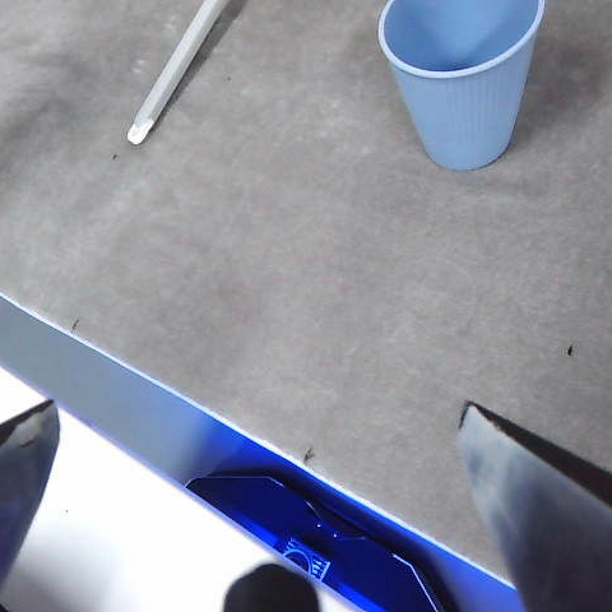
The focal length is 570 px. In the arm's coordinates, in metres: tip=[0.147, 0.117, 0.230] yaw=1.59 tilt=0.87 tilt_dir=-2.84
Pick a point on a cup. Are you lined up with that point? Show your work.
Cup: at (460, 54)
Where the gripper would land if lowered straight down: (384, 516)
Error right in the picture ~ 0.078 m
Error up in the picture ~ 0.269 m
Picture right, in the arm's axes = (cos(yaw), sin(yaw)) = (cos(1.59), sin(1.59)) = (-0.019, 1.000)
Picture up, in the arm's axes = (-sin(yaw), cos(yaw)) = (-1.000, -0.019)
Move = error right * picture right + error up * picture up = 0.078 * (-0.019, 1.000) + 0.269 * (-1.000, -0.019) = (-0.270, 0.073) m
Target = tip + move = (0.147, 0.117) + (-0.270, 0.073) = (-0.123, 0.190) m
Length of the move = sqrt((-0.270)**2 + 0.073**2) = 0.280 m
Lined up (within 0.02 m)? 0.280 >= 0.02, so no
